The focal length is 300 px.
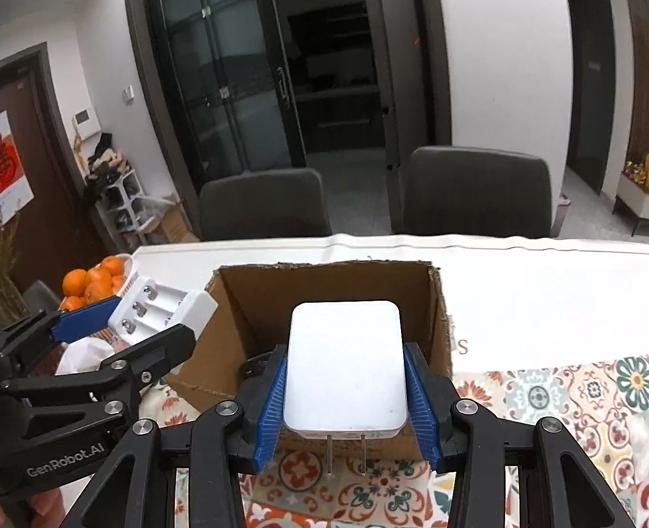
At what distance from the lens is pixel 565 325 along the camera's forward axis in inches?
12.37

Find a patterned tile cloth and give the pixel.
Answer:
(604,405)

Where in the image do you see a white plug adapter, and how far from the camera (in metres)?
[346, 366], 0.101 metres

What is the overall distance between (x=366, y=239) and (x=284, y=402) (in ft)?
1.610

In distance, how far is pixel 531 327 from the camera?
0.332 m

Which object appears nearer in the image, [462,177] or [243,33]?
[462,177]

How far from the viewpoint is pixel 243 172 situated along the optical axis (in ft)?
5.281

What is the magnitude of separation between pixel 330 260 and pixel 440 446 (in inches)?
18.99

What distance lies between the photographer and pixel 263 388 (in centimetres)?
8.7

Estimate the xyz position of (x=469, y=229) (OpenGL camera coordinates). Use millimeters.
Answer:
(347, 86, -649)

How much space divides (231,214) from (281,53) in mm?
950

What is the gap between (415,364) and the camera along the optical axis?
0.315ft

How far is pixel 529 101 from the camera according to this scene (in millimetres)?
894

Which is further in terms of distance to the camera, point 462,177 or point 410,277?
point 462,177

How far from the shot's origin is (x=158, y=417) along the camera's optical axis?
33.4 cm

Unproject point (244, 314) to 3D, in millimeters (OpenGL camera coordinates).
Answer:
(-100, -62, -359)

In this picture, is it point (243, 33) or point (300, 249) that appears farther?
point (243, 33)

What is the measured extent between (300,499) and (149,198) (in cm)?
183.0

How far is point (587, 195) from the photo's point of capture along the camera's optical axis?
6.017ft
